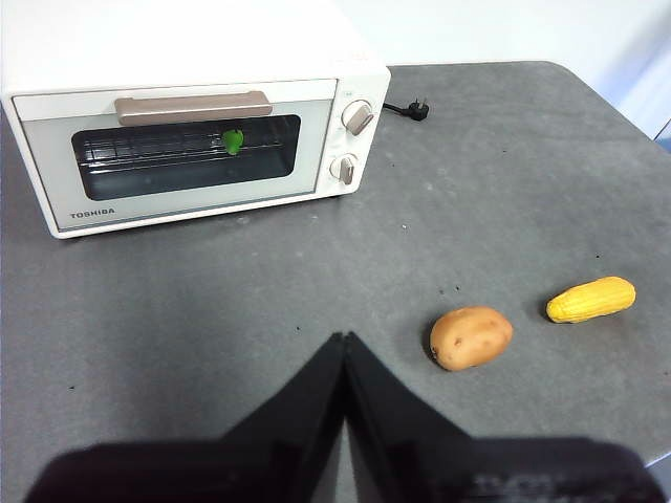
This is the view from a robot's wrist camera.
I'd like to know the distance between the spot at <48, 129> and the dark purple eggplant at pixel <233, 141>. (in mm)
My estimate is 178 mm.
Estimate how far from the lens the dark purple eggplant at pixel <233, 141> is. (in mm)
Roughly 528 mm.
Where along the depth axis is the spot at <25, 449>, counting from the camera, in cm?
The depth is 39.4 cm.
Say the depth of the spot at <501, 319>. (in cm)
That's 51.7 cm.
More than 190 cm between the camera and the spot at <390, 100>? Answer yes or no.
no
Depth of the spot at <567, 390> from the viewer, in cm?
The depth is 53.7 cm.
